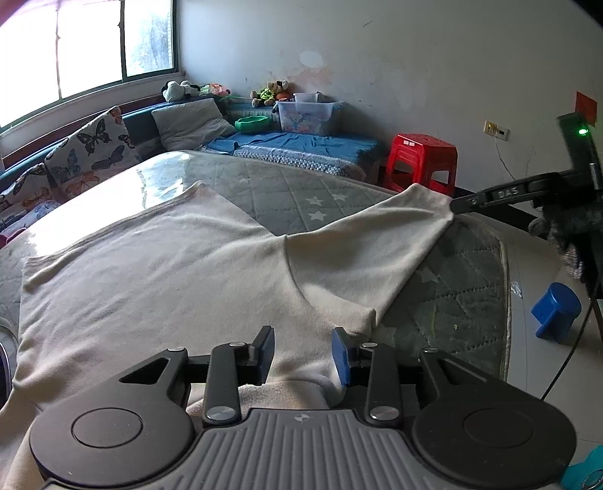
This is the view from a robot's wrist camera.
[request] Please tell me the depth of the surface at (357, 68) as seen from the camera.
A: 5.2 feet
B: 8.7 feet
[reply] A
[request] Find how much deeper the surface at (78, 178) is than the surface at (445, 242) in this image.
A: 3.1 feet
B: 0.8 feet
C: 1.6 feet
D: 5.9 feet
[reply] A
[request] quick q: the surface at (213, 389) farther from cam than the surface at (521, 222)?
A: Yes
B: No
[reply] B
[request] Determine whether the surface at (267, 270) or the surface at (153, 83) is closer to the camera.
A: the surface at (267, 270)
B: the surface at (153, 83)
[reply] A
